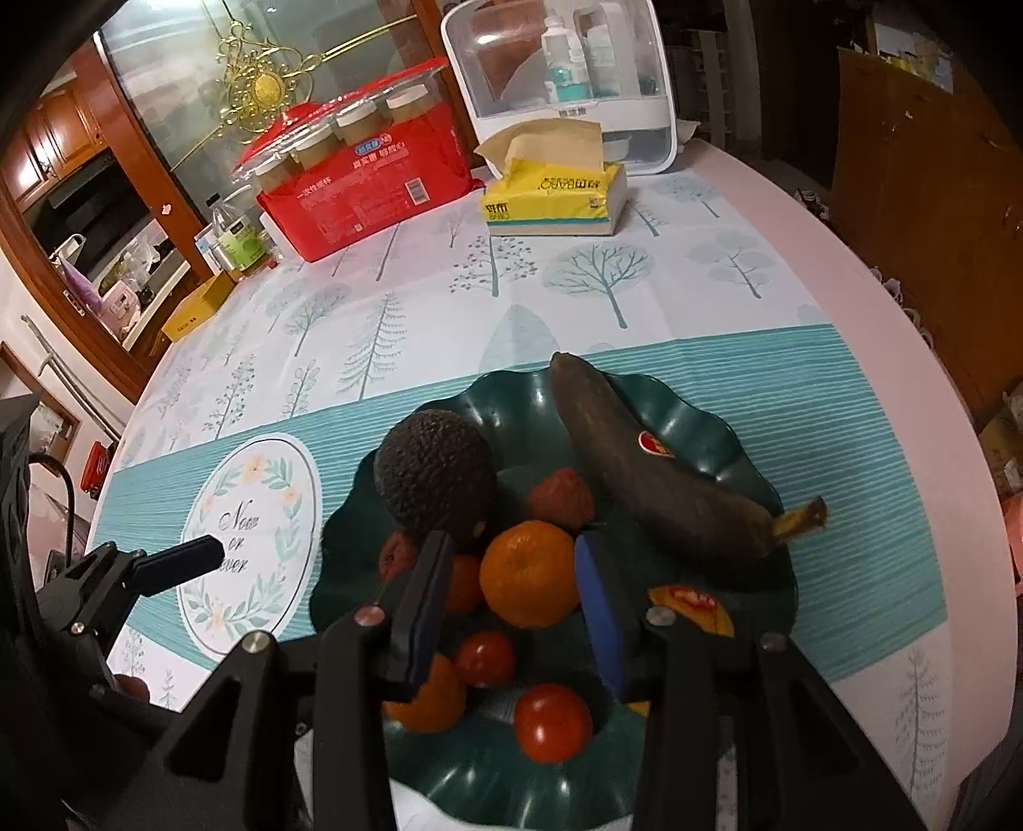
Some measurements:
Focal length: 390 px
width of the avocado in scene ... 0.064 m.
the yellow tissue pack vs the avocado closest ... The avocado.
depth order the dark green scalloped plate vs the blackened banana - farther ... The dark green scalloped plate.
est. distance the yellow tissue pack at [552, 198] to the avocado at [435, 473] ... 0.291 m.
